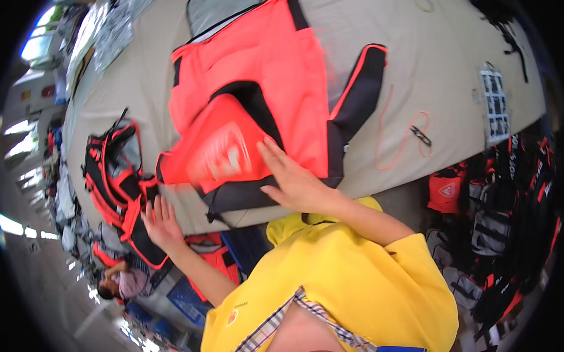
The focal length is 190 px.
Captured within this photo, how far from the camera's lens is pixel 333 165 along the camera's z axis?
0.392 metres

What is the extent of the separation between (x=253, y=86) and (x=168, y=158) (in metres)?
0.245

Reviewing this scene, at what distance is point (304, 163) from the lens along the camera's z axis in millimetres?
399

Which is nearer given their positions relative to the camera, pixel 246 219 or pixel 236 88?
pixel 236 88

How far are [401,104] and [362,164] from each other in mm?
229

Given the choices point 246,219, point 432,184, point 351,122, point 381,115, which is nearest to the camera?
point 351,122

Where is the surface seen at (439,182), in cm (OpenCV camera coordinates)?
(94.2, 4.2, 81.4)

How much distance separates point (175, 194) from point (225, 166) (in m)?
0.561

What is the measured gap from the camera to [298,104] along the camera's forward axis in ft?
1.236

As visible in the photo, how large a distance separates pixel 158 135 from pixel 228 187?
42.3 cm

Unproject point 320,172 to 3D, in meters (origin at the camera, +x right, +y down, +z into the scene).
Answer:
(0.083, -0.008, 0.399)

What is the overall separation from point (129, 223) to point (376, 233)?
1.085 metres

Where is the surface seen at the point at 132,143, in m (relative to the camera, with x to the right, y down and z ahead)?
(-0.734, -0.155, 0.689)

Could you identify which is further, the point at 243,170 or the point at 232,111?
the point at 243,170

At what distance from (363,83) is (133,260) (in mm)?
1875

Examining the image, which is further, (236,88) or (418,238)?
(236,88)

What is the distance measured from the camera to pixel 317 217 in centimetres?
50.5

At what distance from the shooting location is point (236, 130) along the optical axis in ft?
1.049

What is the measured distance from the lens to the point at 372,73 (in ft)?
1.133

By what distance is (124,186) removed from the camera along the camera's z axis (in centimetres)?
64.6

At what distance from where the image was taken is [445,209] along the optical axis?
869 mm

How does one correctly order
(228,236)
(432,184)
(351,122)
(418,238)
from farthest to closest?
(228,236), (432,184), (351,122), (418,238)

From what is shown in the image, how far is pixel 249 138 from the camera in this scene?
1.164 feet
